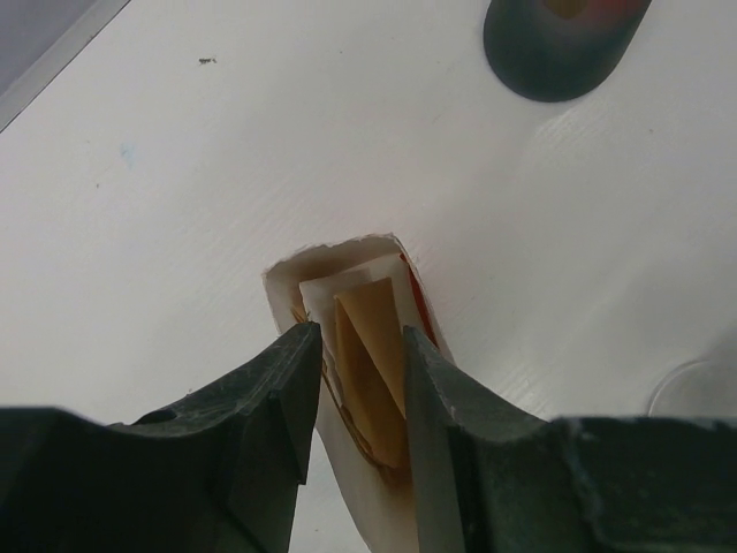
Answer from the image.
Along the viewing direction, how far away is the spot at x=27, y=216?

315 millimeters.

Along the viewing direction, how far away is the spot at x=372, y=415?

193 millimeters.

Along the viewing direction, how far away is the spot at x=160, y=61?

311 millimeters.

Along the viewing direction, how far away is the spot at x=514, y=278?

294 millimeters.

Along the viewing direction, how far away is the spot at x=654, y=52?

291 millimeters.

